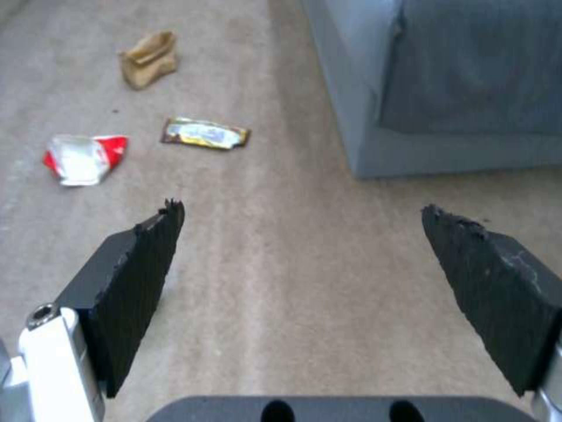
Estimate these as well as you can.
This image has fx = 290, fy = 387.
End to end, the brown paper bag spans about 16.1 cm.
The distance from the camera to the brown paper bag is 80.9 cm.
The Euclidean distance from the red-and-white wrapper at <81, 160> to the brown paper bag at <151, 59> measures 32.3 cm.
